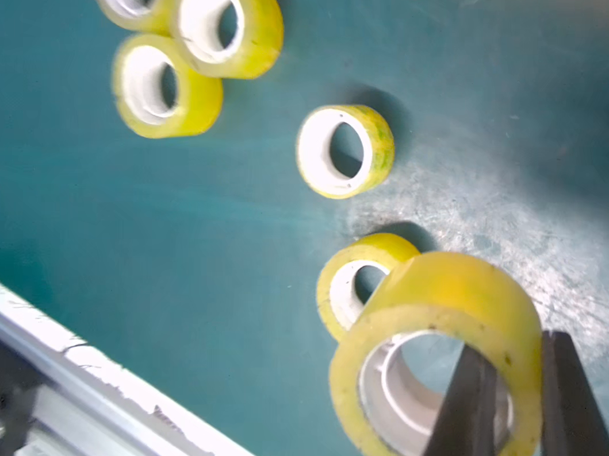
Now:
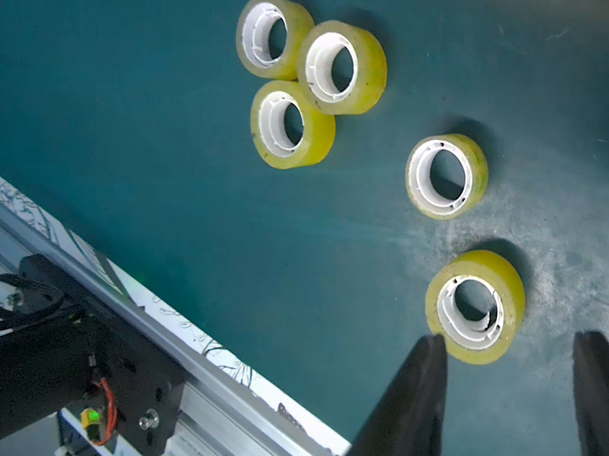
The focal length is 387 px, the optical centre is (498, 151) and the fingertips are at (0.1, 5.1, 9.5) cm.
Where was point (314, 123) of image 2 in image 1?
[192, 86]
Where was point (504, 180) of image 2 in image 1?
[411, 158]
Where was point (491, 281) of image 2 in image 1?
[390, 266]
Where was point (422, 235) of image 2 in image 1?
[320, 217]
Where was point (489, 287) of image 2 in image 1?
[387, 273]
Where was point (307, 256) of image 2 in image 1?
[187, 239]
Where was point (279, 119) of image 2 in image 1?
[153, 81]
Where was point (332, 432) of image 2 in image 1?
[220, 436]
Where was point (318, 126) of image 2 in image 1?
[197, 90]
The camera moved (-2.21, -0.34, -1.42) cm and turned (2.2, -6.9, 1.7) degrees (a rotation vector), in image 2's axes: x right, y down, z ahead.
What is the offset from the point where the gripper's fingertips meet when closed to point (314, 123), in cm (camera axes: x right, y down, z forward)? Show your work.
Same point in image 1: (192, 86)
Lens distortion: small
Corrected for the turn = (192, 86) rotated by (-2.2, 6.9, -1.7) degrees = (261, 113)
Parallax in x = 261 − 314 = -53 px
Pixels from centre = 261 − 498 = -237 px
Depth = (focal length × move right − pixels from centre × move ahead) ÷ parallax = (387 × (-2.21) − (-237) × (-1.42)) ÷ (-53) = (-855.27 − 336.54) ÷ (-53) = -1191.81 ÷ (-53) = 22.5 cm
Right of the camera = (x − centre x) × depth ÷ focal length = (314 − 498) × 22.5 ÷ 387 = -10.7 cm
Down from the camera = (y − centre y) × depth ÷ focal length = (123 − 151) × 22.5 ÷ 387 = -1.6 cm
Offset = (right, down, depth) − fingertips = (-10.7, -1.6, 22.5) − (0.1, 5.1, 9.5) = (-10.8, -6.7, 13.0) cm
Between the fingers? no
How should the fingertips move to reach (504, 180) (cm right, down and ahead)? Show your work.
Same point in image 1: (411, 158)
Lens distortion: small
Corrected for the turn = (411, 158) rotated by (-2.2, 6.9, -1.7) degrees = (459, 174)
Parallax in x = 459 − 504 = -45 px
Pixels from centre = 459 − 498 = -39 px
Depth = (focal length × move right − pixels from centre × move ahead) ÷ parallax = (387 × (-2.21) − (-39) × (-1.42)) ÷ (-45) = (-855.27 − 55.38) ÷ (-45) = -910.65 ÷ (-45) = 20.2 cm
Right of the camera = (x − centre x) × depth ÷ focal length = (504 − 498) × 20.2 ÷ 387 = 0.3 cm
Down from the camera = (y − centre y) × depth ÷ focal length = (180 − 151) × 20.2 ÷ 387 = 1.5 cm
Offset = (right, down, depth) − fingertips = (0.3, 1.5, 20.2) − (0.1, 5.1, 9.5) = (0.2, -3.6, 10.7) cm
Between the fingers? no
